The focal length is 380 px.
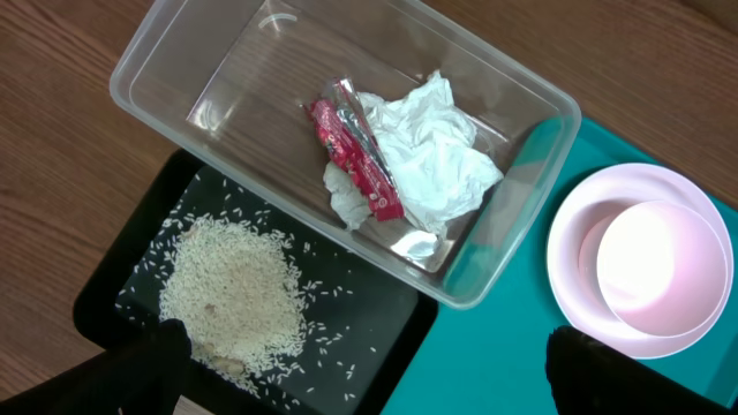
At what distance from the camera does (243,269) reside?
35.5 centimetres

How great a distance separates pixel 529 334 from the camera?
36.9cm

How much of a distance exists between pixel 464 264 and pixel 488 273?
0.07 m

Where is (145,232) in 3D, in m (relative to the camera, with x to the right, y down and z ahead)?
(-0.210, 0.022, 0.347)

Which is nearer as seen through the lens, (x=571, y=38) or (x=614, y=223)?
(x=614, y=223)

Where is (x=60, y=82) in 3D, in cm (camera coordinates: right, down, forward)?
(-30.2, -12.3, 36.0)

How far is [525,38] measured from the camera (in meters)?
0.40

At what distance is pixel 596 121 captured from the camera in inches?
15.43

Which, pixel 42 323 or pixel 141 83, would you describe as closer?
pixel 141 83

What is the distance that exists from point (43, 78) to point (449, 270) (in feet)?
1.43

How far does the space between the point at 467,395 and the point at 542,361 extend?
3.24 inches

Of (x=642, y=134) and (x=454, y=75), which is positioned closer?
(x=454, y=75)

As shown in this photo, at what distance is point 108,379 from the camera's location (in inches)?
2.62

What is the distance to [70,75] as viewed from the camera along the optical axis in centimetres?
36.1

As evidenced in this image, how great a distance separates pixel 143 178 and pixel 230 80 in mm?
127

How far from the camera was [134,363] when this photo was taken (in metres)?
0.07

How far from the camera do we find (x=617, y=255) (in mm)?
371
